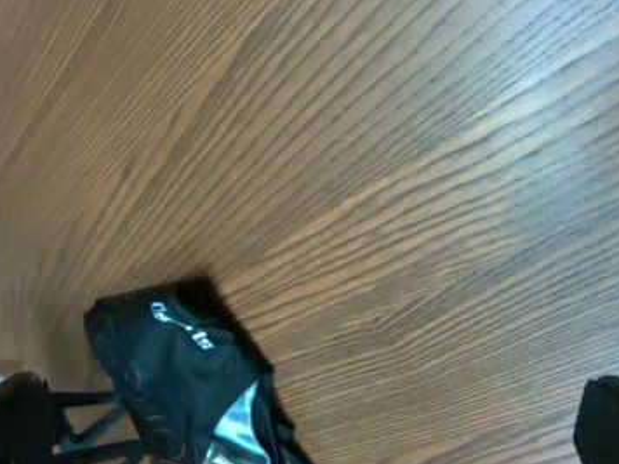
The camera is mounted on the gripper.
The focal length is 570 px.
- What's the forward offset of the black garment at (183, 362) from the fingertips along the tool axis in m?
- The black garment at (183, 362): 0.262 m.
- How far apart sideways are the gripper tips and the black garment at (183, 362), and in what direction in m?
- 0.101 m to the left.
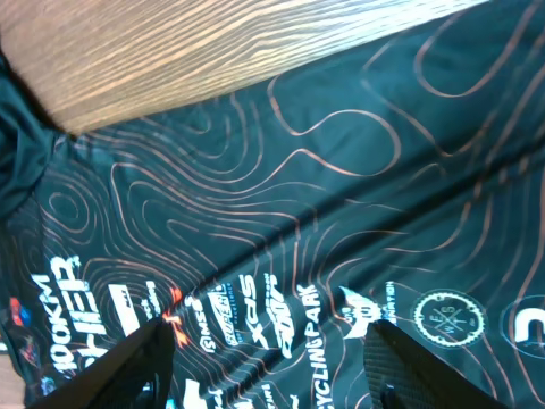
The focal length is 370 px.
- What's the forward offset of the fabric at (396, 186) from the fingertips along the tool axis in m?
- The fabric at (396, 186): 0.143 m.
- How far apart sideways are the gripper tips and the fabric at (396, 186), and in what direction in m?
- 0.080 m to the right.
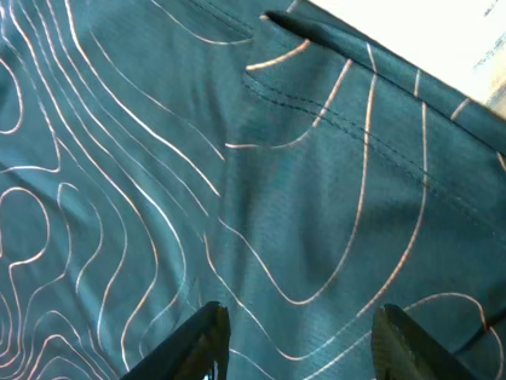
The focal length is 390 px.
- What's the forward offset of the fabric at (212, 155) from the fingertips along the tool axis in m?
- The fabric at (212, 155): 0.067 m.
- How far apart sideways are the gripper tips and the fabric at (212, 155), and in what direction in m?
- 0.033 m to the left.
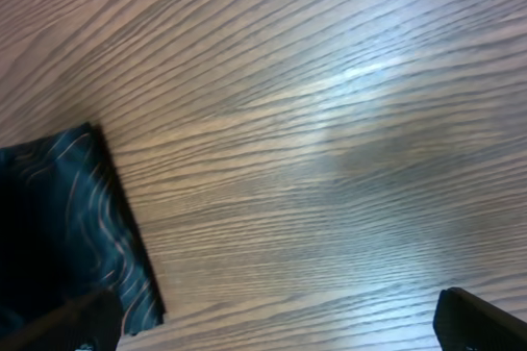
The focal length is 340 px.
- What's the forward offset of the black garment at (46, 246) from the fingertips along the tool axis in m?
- The black garment at (46, 246): 0.192 m.
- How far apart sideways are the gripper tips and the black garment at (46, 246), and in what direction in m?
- 0.223 m to the left.
